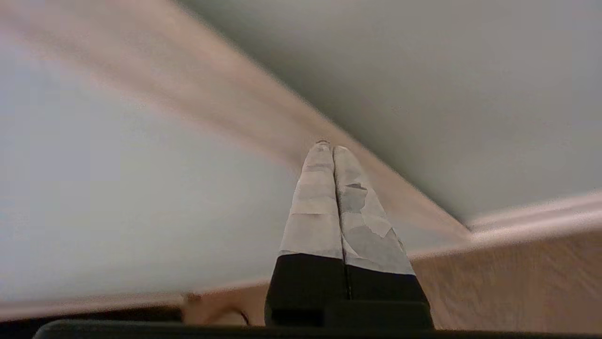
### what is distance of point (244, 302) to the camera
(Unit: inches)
Roughly 38.5 inches

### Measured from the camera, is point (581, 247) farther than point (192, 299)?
Nope

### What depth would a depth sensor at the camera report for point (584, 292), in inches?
Roughly 22.5 inches

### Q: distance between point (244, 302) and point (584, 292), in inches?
Roughly 33.7 inches

